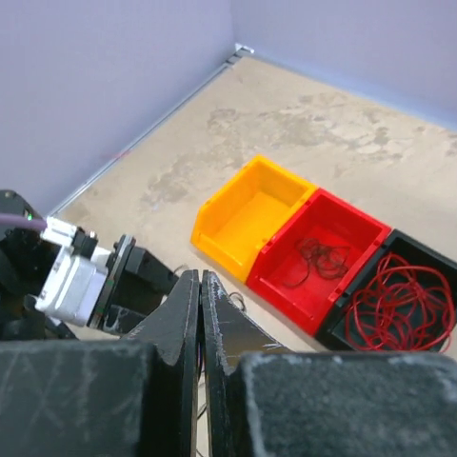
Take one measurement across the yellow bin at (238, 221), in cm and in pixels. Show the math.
Actual size ≈ 18.1 cm
Opposite edges: (212, 258), (282, 168)
Size in the image = √((282 − 212)² + (258 − 168)²) = 114 px
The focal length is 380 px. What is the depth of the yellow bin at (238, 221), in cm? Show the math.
Distance = focal length × actual size / size in the image = 380 × 18.1 / 114 = 60.3 cm
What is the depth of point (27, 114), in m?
0.662
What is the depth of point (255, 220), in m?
0.644
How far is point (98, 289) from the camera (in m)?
0.252
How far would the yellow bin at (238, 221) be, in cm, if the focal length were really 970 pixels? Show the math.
Distance = focal length × actual size / size in the image = 970 × 18.1 / 114 = 154.0 cm
